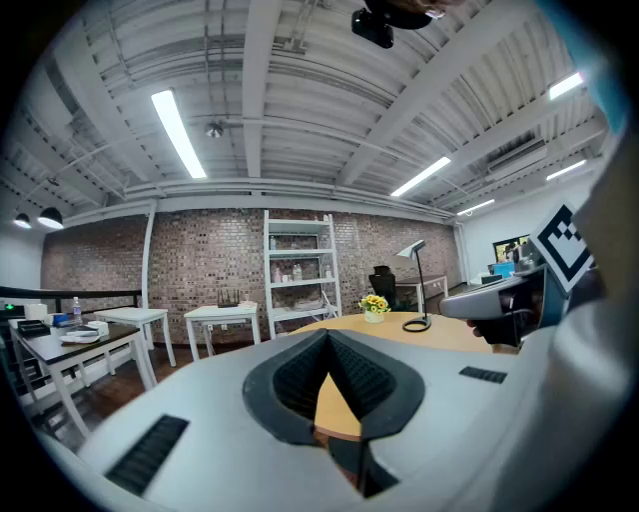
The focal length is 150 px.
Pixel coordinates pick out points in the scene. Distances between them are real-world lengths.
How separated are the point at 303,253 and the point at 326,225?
62.2cm

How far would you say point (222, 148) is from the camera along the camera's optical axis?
5.952 ft

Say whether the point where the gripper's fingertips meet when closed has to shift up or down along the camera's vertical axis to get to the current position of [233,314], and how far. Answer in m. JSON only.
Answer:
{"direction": "down", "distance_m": 0.666}

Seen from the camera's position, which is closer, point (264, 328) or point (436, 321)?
point (436, 321)

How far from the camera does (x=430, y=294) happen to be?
4.00 m

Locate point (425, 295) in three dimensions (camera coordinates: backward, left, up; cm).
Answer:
(-391.8, -307.4, -131.5)

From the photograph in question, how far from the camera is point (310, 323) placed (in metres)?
2.68

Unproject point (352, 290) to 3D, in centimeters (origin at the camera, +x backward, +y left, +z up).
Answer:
(-309.9, -63.6, -82.2)

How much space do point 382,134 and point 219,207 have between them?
294.7 cm

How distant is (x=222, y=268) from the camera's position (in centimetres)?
233.2

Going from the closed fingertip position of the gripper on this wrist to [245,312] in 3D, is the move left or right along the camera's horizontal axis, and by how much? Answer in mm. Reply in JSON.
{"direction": "left", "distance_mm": 916}

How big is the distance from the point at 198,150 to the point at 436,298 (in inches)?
256.75

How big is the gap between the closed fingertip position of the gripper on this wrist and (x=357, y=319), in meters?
1.08

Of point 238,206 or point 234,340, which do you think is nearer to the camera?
point 234,340

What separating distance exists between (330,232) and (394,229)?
94.34 inches

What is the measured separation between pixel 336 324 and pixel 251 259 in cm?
209.2

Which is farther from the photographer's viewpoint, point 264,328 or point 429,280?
point 429,280

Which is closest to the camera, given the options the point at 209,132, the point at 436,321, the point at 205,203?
the point at 436,321

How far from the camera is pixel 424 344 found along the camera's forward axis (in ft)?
1.73

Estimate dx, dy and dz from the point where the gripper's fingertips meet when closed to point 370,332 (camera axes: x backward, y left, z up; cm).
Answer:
(-67.8, -26.9, -41.2)

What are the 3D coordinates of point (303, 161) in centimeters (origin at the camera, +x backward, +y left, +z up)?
(-248.0, 35.5, 162.0)

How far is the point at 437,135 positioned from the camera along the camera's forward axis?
180.6cm

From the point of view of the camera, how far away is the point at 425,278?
3270 millimetres

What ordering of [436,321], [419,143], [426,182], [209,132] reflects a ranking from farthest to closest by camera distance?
[426,182] > [419,143] > [209,132] > [436,321]

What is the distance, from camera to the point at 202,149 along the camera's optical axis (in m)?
1.70

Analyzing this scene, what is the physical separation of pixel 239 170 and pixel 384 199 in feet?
10.61

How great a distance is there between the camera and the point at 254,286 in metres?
2.47
